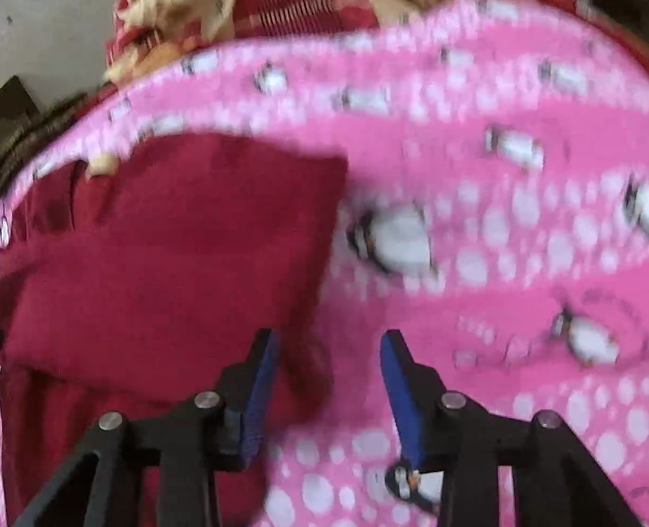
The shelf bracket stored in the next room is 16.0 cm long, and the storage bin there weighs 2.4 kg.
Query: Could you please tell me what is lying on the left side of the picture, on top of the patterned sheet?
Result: It is a dark red piece of cloth that looks folded.
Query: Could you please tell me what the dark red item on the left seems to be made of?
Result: Soft fabric
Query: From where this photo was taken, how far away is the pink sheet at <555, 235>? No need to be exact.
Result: About 6 inches.
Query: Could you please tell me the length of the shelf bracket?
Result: 16.0 cm
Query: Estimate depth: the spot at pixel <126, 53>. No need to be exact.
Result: About 16 inches.
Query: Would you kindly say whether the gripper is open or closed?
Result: Open
